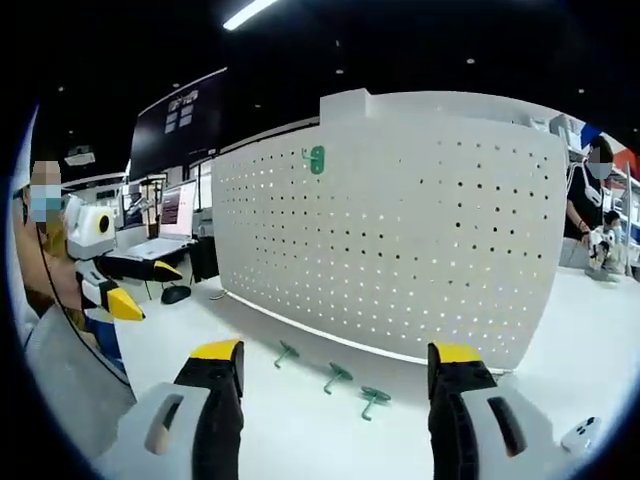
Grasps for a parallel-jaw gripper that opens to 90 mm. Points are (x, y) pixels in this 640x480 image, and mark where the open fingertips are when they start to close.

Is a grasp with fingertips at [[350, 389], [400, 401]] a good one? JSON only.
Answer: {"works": true}

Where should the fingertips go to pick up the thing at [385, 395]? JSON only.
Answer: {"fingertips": [[370, 383], [375, 416]]}

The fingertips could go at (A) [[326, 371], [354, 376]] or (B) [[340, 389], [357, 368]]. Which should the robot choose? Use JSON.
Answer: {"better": "B", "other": "slips"}

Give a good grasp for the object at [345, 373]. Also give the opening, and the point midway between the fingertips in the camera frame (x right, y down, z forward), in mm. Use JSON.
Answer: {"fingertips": [[331, 382], [347, 366]], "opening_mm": 44, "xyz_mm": [12, 194, 278]}

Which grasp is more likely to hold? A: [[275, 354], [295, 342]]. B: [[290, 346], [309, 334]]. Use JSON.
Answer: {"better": "A", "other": "misses"}

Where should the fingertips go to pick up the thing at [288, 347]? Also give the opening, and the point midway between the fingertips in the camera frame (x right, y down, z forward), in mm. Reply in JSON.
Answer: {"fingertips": [[278, 354], [297, 346]], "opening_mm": 39, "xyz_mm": [-77, 183, 333]}

